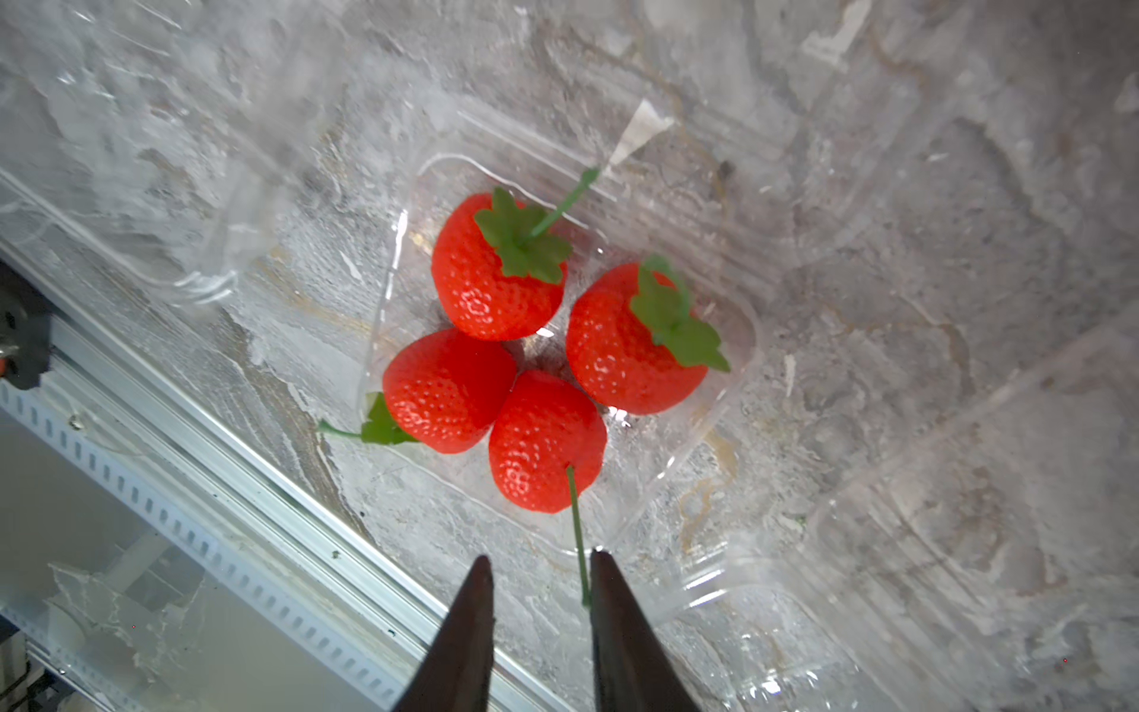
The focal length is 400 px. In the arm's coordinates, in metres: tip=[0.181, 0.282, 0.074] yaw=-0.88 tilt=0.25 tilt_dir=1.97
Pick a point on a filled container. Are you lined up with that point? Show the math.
Filled container: at (654, 456)
Where the gripper would land: (578, 470)
Error right in the image ≈ 0.025 m
Error up in the image ≈ -0.009 m (measured parallel to the ground, though from here the point appears above the landing spot)
Image right, in the arm's axes = (cos(yaw), sin(yaw)) = (cos(-0.88), sin(-0.88)) = (0.637, -0.771)
Image up, in the arm's axes = (-sin(yaw), cos(yaw)) = (0.771, 0.637)
Move = error right × image right + error up × image up = 0.025 × (0.637, -0.771) + (-0.009) × (0.771, 0.637) = (0.009, -0.025) m
New position = tip + move = (0.181, 0.282) + (0.009, -0.025) = (0.190, 0.257) m
Distance to move = √(0.009² + (-0.025)²) = 0.027 m
Lined up (within 0.02 m)? 0.027 ≥ 0.02, so no
